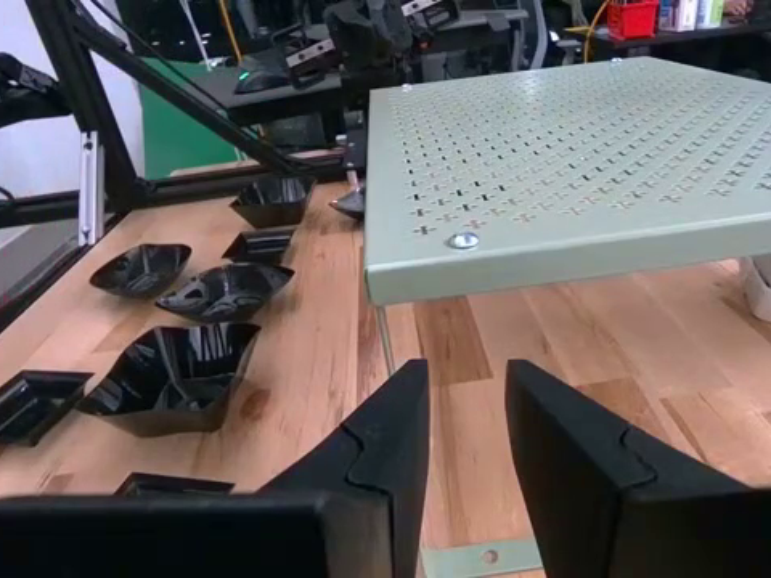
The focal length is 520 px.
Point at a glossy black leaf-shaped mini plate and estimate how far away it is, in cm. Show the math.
Pixel: (137, 275)
Edge pixels: (97, 271), (180, 271)
Apparent size = 180 - 97 = 83 px
Actual size ≈ 8.3 cm
Distance = focal length * actual size / apparent size = 520 * 8.3 / 83 = 52.0 cm
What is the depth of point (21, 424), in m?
0.324
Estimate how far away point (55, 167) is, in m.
3.058
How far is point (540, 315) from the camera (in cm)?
38.0
